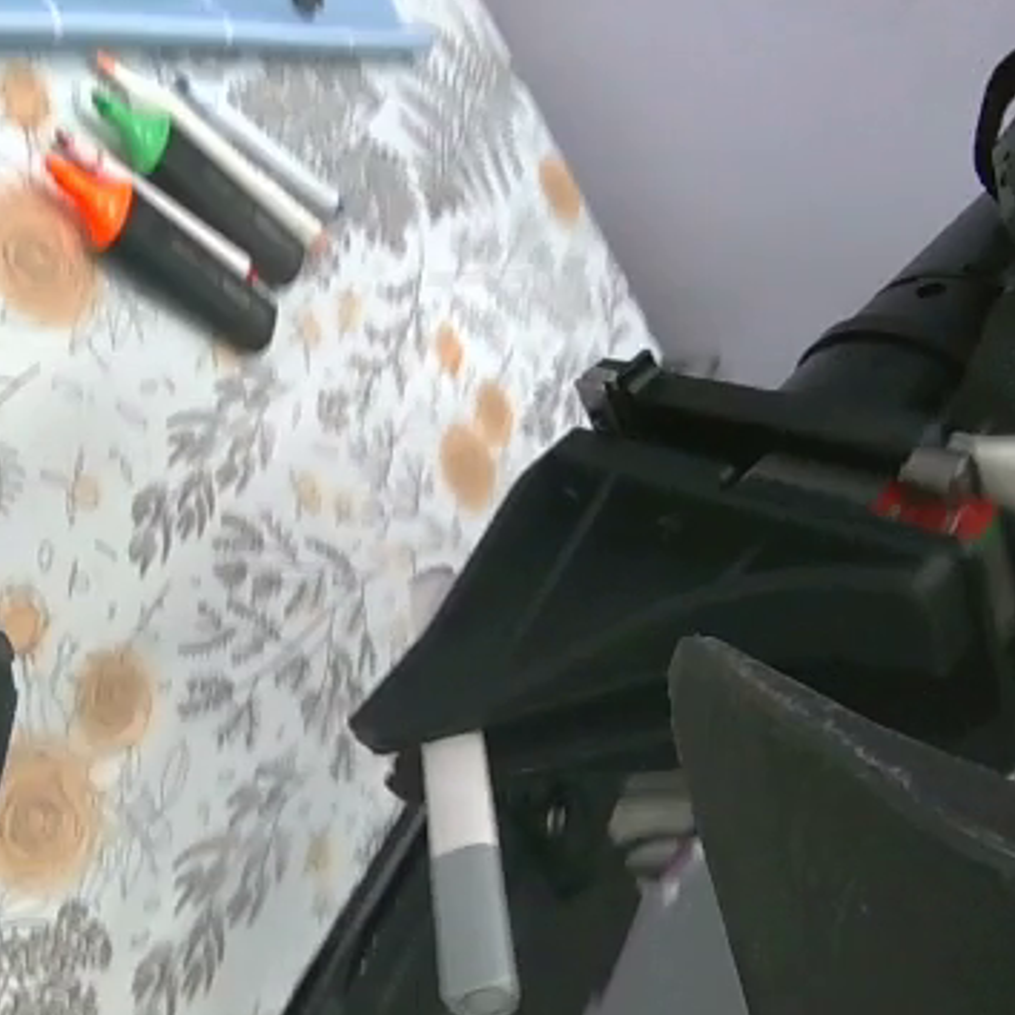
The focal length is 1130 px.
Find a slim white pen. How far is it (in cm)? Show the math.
Pixel: (222, 116)
Edges: (176, 78), (338, 211)
Size in pixels = √((338 − 176)² + (211 − 78)²) = 210 px
Actual size ≈ 8.4 cm
Depth = focal length × actual size / size in pixels = 1130 × 8.4 / 210 = 45.2 cm
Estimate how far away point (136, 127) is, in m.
0.38
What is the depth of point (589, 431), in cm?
25.1
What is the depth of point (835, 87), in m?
0.60
